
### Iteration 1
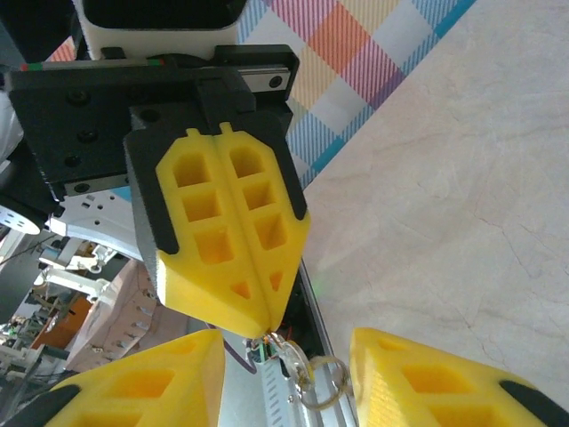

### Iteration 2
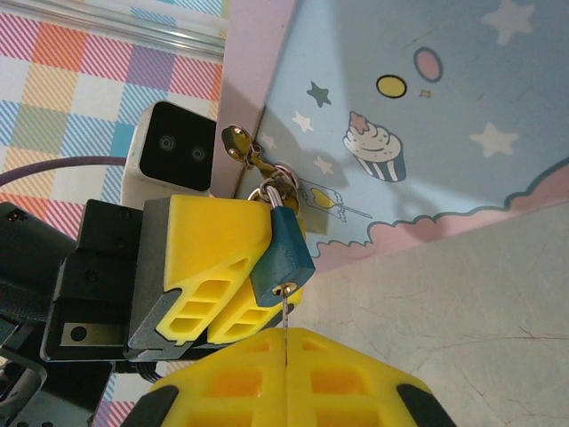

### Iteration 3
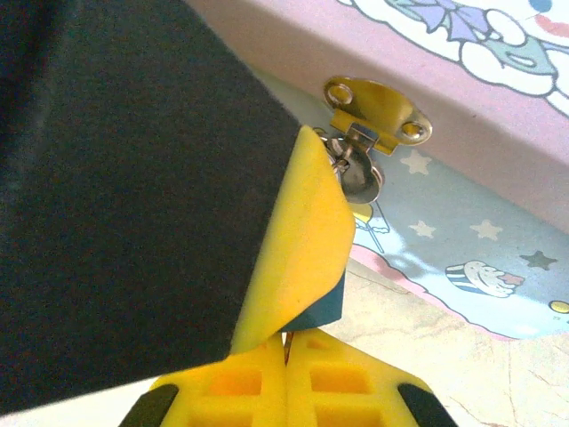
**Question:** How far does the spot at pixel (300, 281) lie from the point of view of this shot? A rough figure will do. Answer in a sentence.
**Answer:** That's 58 mm.

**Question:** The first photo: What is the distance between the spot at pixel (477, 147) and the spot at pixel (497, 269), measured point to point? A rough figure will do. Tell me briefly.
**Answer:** Looks like 164 mm.

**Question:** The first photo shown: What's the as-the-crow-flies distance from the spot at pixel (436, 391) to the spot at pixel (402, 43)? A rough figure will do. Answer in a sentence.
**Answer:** My estimate is 720 mm.

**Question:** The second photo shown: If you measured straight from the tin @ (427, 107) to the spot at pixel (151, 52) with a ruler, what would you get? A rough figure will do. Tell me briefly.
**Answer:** Looks like 802 mm.

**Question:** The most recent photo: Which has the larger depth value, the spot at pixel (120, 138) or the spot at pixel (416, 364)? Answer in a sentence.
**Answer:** The spot at pixel (416, 364) is further away.

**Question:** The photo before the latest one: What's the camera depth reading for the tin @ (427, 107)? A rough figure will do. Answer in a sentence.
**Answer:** The tin @ (427, 107) sits about 66 mm away.

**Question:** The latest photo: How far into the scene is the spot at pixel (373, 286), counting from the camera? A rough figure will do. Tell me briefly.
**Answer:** Estimated at 173 mm.

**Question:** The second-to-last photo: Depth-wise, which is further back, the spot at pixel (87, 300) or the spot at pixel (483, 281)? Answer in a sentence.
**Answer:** It would be the spot at pixel (483, 281).

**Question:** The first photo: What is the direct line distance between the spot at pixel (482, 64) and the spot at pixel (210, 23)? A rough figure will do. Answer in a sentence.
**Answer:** I get 498 mm.

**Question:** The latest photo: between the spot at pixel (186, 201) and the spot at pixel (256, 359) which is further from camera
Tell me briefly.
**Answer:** The spot at pixel (256, 359), by depth.

